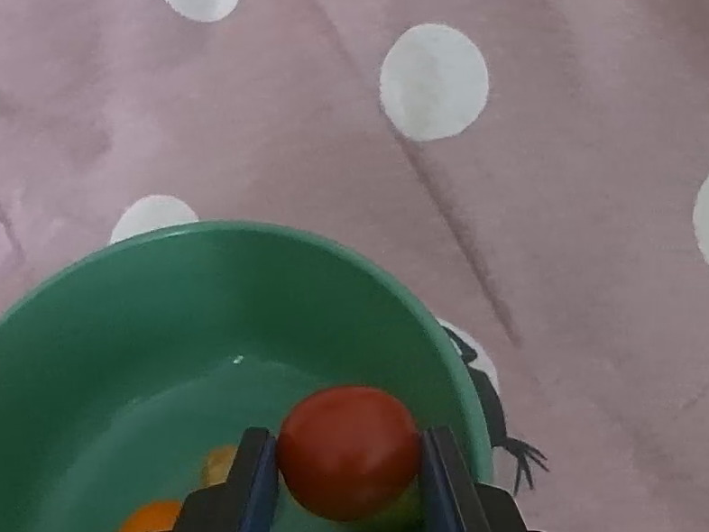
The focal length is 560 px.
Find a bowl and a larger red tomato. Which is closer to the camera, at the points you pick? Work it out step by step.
Bowl: at (89, 407), depth ≈ 23.1 cm
Larger red tomato: at (350, 439), depth ≈ 11.4 cm
Compare the depths: 11.4 < 23.1
Closer: larger red tomato
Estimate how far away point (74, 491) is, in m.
0.218
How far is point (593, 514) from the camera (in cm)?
20.4
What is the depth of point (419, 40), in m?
0.296
